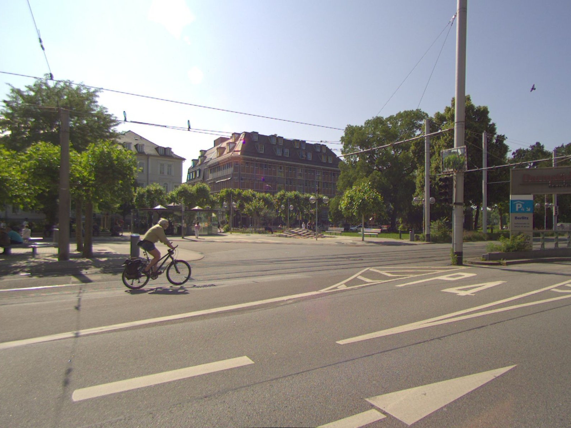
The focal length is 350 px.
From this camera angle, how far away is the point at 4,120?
103ft

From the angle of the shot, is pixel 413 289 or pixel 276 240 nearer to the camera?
pixel 413 289

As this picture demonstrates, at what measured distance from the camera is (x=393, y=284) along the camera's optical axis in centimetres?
887

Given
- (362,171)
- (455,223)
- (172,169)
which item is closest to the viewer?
(455,223)

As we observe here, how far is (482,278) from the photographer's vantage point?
31.7 ft

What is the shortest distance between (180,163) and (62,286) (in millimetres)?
65932

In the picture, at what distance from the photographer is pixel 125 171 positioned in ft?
52.1

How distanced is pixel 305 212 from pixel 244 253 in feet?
159

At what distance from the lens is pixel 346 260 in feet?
49.3

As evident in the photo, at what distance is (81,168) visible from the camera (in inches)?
671

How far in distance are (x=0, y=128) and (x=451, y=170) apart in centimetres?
3872

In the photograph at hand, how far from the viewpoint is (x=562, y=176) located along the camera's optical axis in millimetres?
15919

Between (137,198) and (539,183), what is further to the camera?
(137,198)

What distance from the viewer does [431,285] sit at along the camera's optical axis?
8.67 m

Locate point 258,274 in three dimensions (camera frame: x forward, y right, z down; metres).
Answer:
(11.45, -0.87, 1.89)

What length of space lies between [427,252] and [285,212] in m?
44.1

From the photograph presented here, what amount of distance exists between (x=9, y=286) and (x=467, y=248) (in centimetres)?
2191

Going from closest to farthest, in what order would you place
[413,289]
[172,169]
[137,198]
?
1. [413,289]
2. [137,198]
3. [172,169]

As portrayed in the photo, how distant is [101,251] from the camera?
59.8ft

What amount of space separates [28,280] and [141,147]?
2501 inches

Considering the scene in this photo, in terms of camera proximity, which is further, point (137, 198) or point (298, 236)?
point (137, 198)

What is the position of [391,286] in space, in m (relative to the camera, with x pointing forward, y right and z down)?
(8.58, 2.58, 1.70)

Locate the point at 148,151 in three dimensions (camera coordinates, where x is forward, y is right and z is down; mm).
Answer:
(69487, -27012, -11811)
